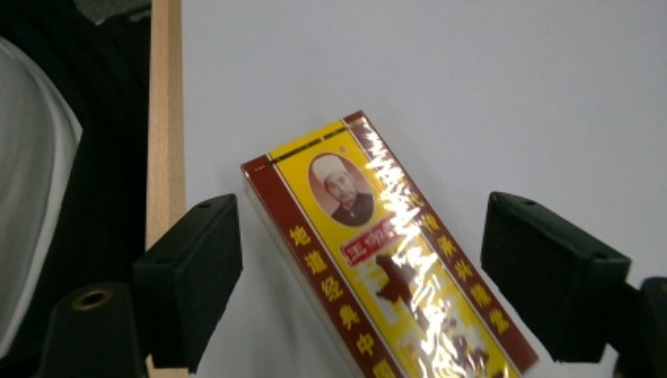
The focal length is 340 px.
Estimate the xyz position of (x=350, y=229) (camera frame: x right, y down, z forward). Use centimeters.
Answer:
(0.7, 1.6, 13.2)

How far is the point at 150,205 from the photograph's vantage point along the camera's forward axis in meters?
0.159

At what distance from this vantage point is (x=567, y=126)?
0.668 feet

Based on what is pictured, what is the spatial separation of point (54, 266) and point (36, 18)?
8.12 inches

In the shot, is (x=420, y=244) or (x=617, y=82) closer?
(x=420, y=244)

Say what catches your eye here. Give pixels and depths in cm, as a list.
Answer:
- box (394, 276): 12.9 cm

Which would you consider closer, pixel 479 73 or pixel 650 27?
pixel 479 73

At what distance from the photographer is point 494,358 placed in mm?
125

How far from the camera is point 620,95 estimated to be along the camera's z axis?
22.2cm

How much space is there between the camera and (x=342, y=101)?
0.586ft

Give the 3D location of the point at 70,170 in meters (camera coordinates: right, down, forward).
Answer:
(-0.145, -0.010, 0.188)

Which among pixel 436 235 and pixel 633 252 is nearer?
pixel 436 235

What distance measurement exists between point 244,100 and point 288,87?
2.3cm

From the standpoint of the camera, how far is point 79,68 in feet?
0.795

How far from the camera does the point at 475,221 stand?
0.556 ft

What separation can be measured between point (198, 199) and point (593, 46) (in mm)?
273

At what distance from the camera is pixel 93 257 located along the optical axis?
0.175m

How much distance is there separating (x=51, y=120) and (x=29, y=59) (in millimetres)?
67
